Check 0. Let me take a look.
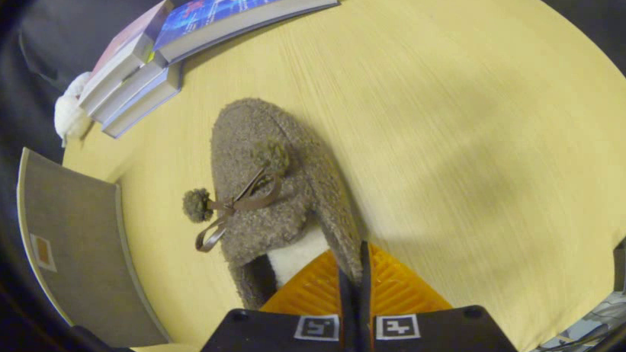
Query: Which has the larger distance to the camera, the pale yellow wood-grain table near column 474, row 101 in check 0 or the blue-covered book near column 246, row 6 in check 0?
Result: The blue-covered book sits farther back.
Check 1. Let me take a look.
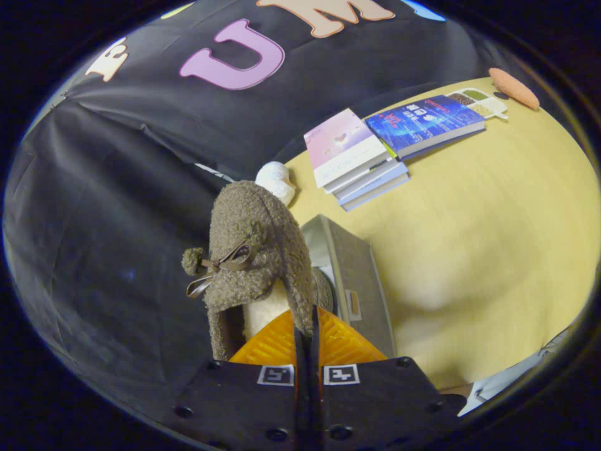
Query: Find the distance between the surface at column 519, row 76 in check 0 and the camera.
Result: Maybe 17 centimeters.
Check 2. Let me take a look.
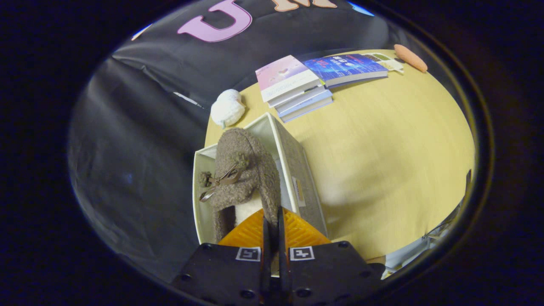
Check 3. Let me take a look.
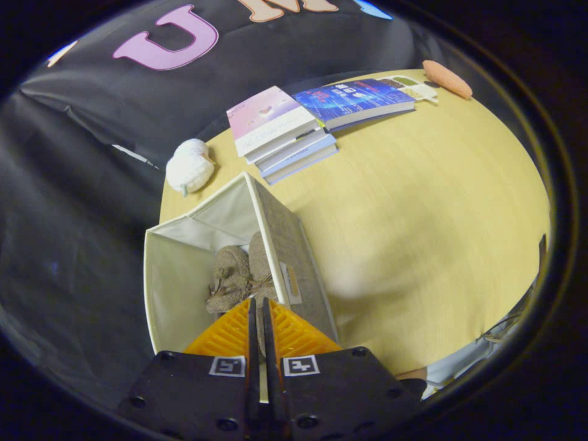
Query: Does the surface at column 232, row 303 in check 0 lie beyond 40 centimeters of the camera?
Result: No.
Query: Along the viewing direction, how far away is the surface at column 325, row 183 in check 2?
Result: 29 centimeters.
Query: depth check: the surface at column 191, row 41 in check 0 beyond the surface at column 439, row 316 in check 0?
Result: Yes.
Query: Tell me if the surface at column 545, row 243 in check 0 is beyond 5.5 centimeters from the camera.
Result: Yes.
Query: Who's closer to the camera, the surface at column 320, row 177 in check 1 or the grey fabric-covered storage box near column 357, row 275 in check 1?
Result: Looks like the grey fabric-covered storage box near column 357, row 275 in check 1.
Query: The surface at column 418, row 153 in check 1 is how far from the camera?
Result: Maybe 35 centimeters.
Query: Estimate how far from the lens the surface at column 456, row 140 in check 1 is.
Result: It's about 32 centimeters away.
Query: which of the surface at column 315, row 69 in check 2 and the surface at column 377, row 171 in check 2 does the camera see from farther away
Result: The surface at column 315, row 69 in check 2 is deeper.
